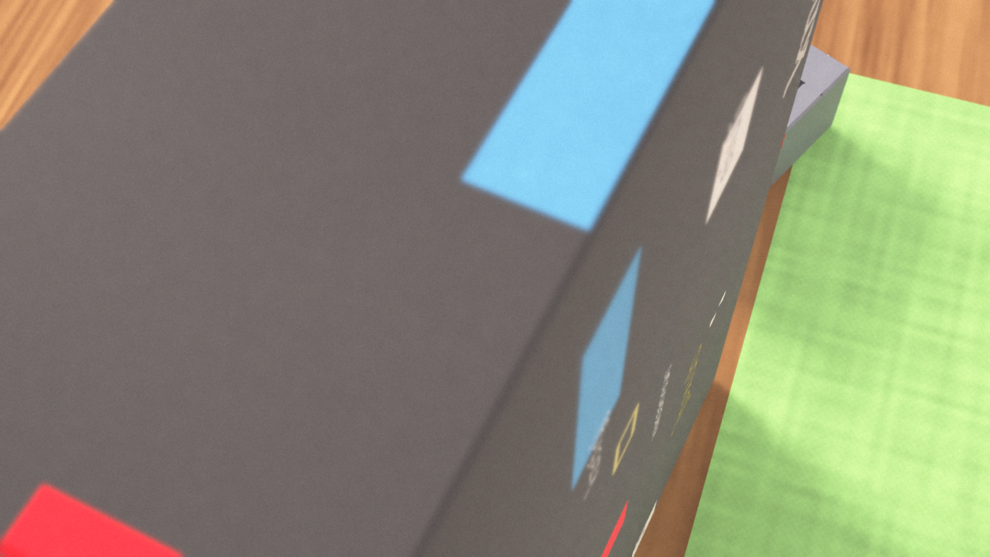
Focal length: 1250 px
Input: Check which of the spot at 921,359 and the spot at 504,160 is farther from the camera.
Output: spot at 921,359
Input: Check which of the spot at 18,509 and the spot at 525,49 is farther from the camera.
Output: spot at 525,49
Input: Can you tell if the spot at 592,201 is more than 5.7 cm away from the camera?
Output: yes
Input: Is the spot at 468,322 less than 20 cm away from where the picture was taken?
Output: yes
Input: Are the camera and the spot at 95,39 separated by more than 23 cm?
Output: no
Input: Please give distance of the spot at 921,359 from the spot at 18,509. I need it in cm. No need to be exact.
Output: 31
